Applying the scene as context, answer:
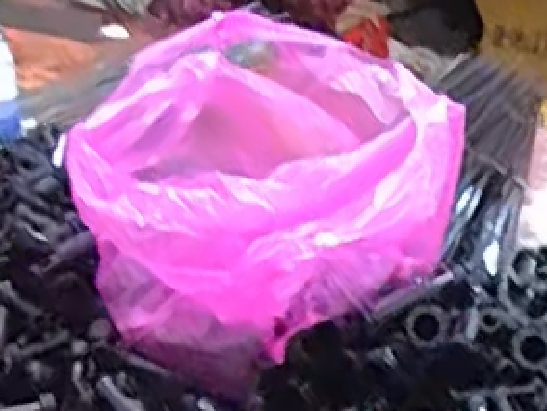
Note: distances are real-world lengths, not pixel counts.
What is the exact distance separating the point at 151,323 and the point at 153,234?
55mm

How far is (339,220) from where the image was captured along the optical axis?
59.2cm

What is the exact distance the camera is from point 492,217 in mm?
876

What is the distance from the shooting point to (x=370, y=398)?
1.952 feet

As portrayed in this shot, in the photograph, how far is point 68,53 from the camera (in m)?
1.238

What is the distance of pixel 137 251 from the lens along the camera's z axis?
0.612m

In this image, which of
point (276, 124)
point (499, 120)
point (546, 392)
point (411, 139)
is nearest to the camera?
point (546, 392)

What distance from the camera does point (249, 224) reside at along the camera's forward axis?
0.577 meters

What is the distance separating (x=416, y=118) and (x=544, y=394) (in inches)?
7.11

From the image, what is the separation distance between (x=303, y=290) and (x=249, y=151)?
0.184 meters

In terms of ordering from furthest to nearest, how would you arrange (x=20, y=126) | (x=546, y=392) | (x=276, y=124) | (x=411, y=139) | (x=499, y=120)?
(x=499, y=120)
(x=20, y=126)
(x=276, y=124)
(x=411, y=139)
(x=546, y=392)

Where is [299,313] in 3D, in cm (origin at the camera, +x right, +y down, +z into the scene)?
(1.5, 6.1, 61.1)

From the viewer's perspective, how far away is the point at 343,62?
0.796m

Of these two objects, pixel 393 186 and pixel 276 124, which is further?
pixel 276 124

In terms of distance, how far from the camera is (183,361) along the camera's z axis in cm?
61.2

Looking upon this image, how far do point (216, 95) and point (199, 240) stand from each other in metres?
0.177

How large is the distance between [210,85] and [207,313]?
0.188 m

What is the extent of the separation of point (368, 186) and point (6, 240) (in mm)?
246

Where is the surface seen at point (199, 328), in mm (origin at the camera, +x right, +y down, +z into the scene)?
(-41, 69, 603)

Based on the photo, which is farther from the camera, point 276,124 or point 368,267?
point 276,124

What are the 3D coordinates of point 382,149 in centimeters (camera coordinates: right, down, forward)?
(6.5, -3.3, 63.3)

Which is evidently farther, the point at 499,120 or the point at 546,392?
the point at 499,120

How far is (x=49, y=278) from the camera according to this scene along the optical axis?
660 millimetres
